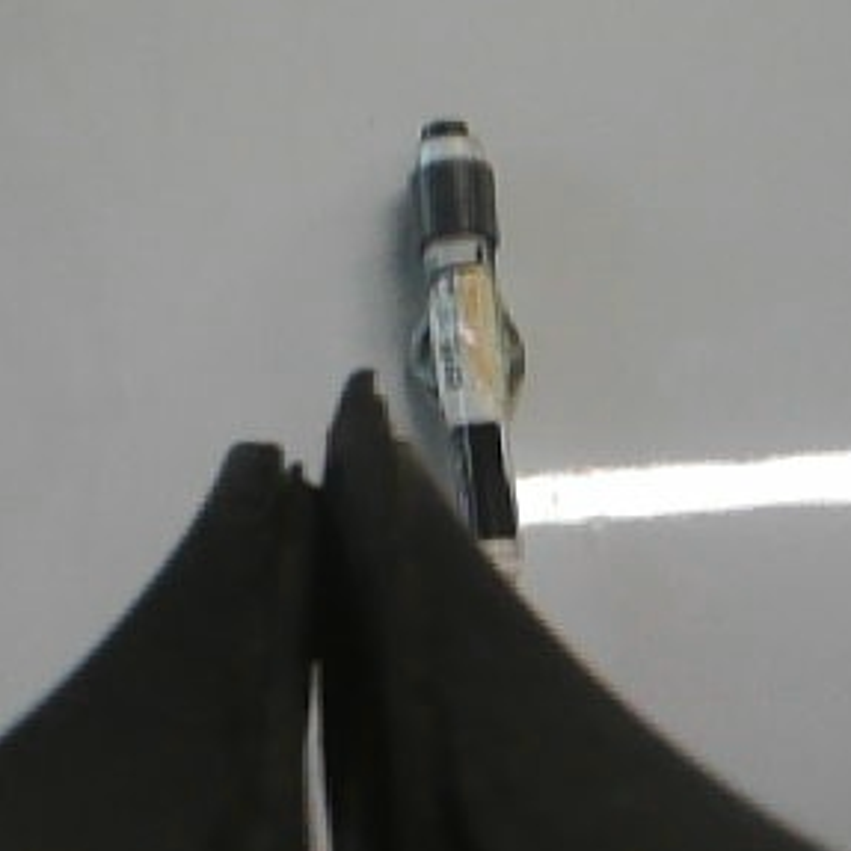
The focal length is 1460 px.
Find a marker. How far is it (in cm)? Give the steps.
Location: (467, 351)
Opposite edges: (416, 349), (520, 347)
Apparent size = √((520 − 416)² + (349 − 347)²) = 104 px
Real size ≈ 2.7 cm
Distance from the camera = focal length × real size / apparent size = 1460 × 2.7 / 104 = 37.9 cm
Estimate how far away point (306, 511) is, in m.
0.109
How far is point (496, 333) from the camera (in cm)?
36.9
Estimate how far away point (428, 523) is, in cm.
9.7
